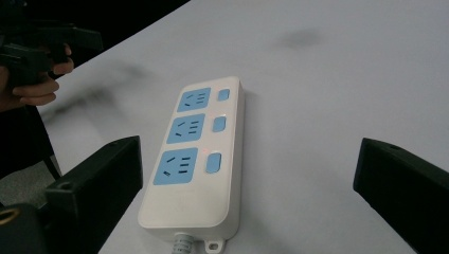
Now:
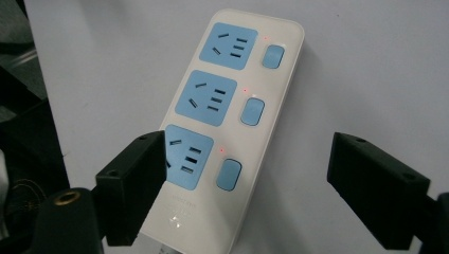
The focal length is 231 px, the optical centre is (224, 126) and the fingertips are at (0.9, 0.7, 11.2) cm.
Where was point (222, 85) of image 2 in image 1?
[195, 118]
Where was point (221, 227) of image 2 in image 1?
[217, 195]
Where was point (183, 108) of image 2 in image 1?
[172, 139]
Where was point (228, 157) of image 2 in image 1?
[210, 153]
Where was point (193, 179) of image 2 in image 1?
[188, 175]
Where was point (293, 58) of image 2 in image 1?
[236, 90]
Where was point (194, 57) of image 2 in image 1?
[174, 112]
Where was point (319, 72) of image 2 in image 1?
[261, 100]
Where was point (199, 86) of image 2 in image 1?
[180, 124]
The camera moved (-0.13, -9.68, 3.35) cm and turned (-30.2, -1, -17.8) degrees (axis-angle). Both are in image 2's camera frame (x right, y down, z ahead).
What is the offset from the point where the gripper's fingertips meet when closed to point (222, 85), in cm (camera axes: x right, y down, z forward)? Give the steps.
Match in image 1: (195, 118)
Lens distortion: small
With the camera's turn undone = (195, 118) rotated by (30.2, 1, 17.8) degrees = (220, -27)
Disparity in y = -27 - 85 = -112 px
Pixels from centre = -27 - 126 = -153 px
Depth = (focal length × move down - pixels from centre × move ahead) / disparity = (231 × (-9.68) - (-153) × 3.35) / (-112) = (-2236.08 - (-512.55)) / (-112) = -1723.53 / (-112) = 15.4 cm
Right of the camera = (x - centre x) × depth / focal length = (222 - 224) × 15.4 / 231 = -0.1 cm
Down from the camera = (y - centre y) × depth / focal length = (85 - 126) × 15.4 / 231 = -2.7 cm
Offset = (right, down, depth) - fingertips = (-0.1, -2.7, 15.4) - (0.9, 0.7, 11.2) = (-1.0, -3.4, 4.2) cm
Between the fingers? no
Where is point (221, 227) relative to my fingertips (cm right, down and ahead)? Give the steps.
Match in image 1: (217, 195)
Lens distortion: small
With the camera's turn undone = (217, 195) rotated by (30.2, 1, 17.8) degrees = (220, 67)
Disparity in y = 67 - 227 = -160 px
Pixels from centre = 67 - 126 = -59 px
Depth = (focal length × move down - pixels from centre × move ahead) / disparity = (231 × (-9.68) - (-59) × 3.35) / (-160) = (-2236.08 - (-197.65)) / (-160) = -2038.43 / (-160) = 12.7 cm
Right of the camera = (x - centre x) × depth / focal length = (221 - 224) × 12.7 / 231 = -0.2 cm
Down from the camera = (y - centre y) × depth / focal length = (227 - 126) × 12.7 / 231 = 5.6 cm
Offset = (right, down, depth) - fingertips = (-0.2, 5.6, 12.7) - (0.9, 0.7, 11.2) = (-1.1, 4.9, 1.5) cm
Between the fingers? no
